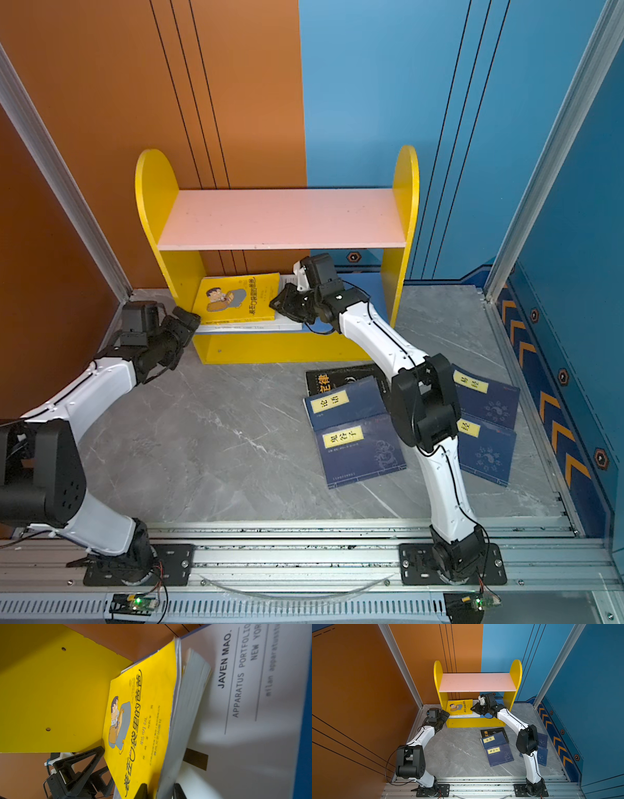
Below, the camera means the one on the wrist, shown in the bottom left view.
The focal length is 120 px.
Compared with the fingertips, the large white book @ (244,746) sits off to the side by 6 centimeters to the right.
